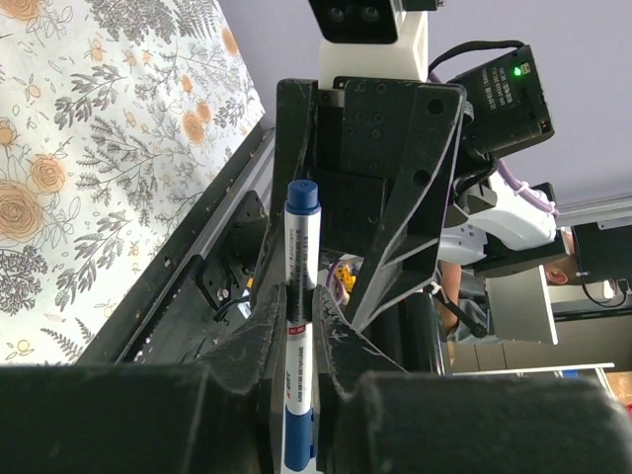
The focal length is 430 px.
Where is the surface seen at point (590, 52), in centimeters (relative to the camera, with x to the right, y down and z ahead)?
(39.6, -26.6, 62.2)

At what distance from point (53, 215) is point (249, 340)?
0.284 m

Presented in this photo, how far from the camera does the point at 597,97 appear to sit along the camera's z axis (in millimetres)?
653

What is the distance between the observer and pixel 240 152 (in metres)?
0.627

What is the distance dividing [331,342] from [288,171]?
14.3 centimetres

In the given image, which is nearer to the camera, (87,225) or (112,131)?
(87,225)

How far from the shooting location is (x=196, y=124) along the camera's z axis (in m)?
0.515

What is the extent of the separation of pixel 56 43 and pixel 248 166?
318mm

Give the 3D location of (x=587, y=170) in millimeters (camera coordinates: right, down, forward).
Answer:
(454, -111, 720)

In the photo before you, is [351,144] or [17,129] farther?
[17,129]

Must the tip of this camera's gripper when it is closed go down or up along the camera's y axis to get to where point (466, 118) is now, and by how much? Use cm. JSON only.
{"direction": "up", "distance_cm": 9.5}

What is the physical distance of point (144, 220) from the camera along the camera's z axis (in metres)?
0.398

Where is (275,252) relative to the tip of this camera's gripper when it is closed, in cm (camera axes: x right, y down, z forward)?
(-1.4, -1.3, 5.8)

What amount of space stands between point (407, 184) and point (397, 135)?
0.034 m

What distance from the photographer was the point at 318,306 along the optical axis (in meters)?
0.118

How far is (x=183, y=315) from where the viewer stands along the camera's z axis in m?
0.423

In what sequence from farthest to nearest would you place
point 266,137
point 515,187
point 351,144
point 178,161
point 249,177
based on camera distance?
point 266,137
point 249,177
point 178,161
point 515,187
point 351,144

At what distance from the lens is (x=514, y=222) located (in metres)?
0.447

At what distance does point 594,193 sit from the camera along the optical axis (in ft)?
2.428

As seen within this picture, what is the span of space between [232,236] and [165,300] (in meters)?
0.134

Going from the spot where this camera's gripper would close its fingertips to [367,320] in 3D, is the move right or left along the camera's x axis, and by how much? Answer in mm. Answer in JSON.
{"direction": "right", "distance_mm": 30}

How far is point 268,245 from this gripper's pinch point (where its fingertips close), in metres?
0.064

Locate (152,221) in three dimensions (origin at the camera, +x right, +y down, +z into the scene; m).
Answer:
(-0.159, -0.015, 0.408)

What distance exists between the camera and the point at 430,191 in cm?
21.7

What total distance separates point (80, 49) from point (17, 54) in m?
0.067

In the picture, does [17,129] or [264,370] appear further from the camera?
[17,129]

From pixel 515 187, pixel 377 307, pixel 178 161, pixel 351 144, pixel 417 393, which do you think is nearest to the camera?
pixel 417 393
